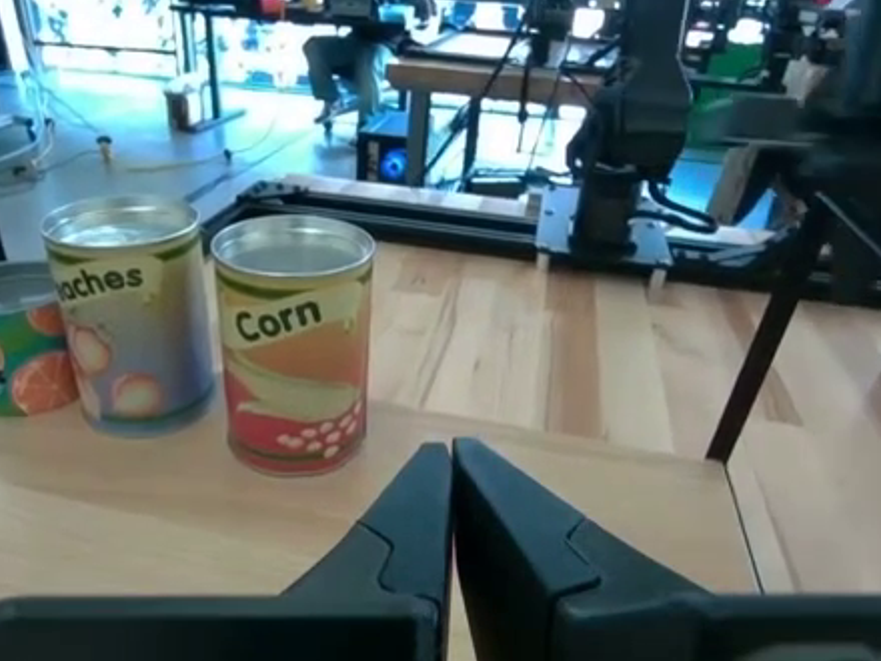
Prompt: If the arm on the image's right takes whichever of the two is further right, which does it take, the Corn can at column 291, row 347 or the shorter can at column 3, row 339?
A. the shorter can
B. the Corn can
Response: B.

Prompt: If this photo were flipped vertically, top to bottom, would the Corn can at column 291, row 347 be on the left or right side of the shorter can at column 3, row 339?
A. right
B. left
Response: A.

